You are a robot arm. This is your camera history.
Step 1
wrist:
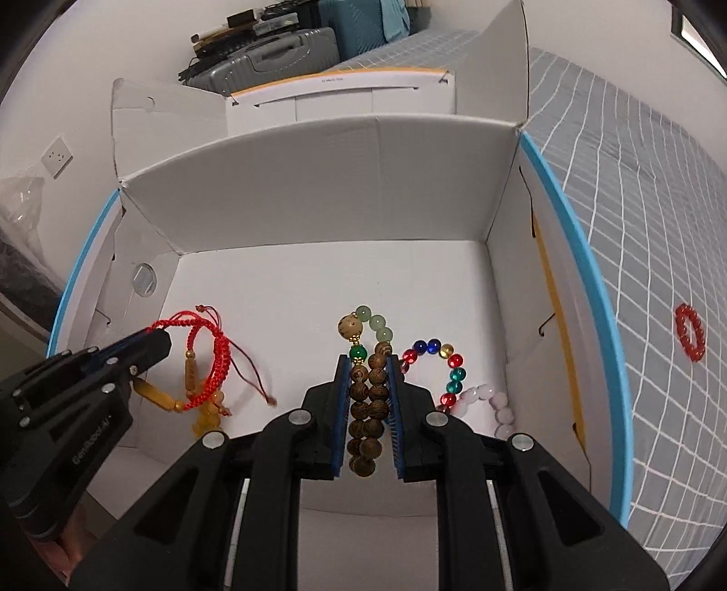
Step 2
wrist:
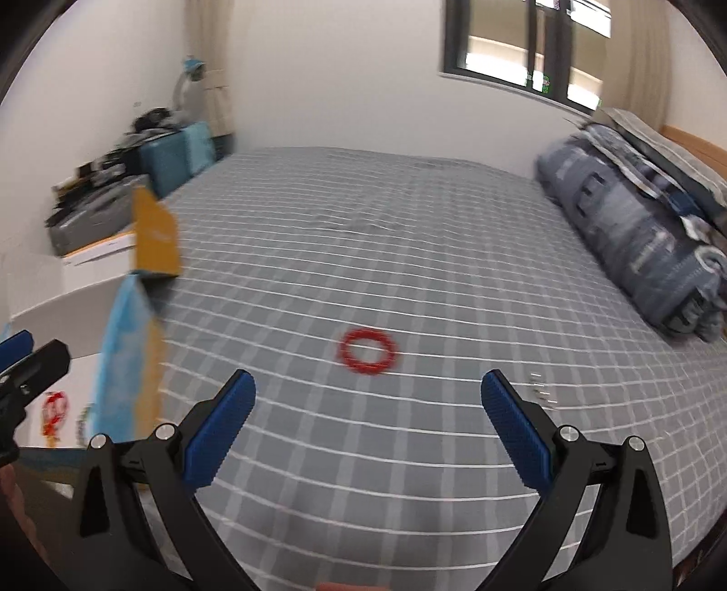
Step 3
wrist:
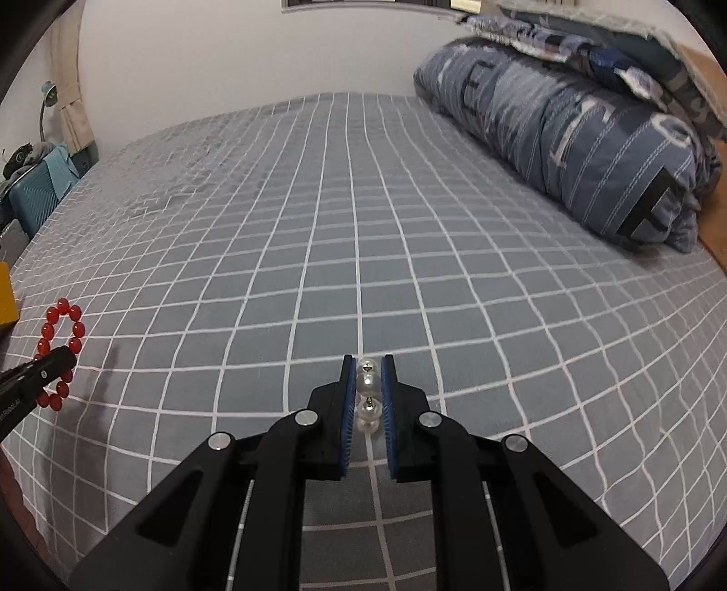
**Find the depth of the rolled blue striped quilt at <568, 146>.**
0.293 m

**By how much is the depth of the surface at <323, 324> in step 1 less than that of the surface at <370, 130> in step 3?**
0.399 m

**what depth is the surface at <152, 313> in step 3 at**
0.212 m

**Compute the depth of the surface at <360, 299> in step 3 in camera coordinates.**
0.226 m

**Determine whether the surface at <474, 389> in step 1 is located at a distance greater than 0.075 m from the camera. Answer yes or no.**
yes

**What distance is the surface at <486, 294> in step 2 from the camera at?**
0.465 m

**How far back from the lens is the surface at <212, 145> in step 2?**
1.016 m

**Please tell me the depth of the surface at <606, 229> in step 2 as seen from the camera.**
0.539 m

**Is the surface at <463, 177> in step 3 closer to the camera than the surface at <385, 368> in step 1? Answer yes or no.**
no

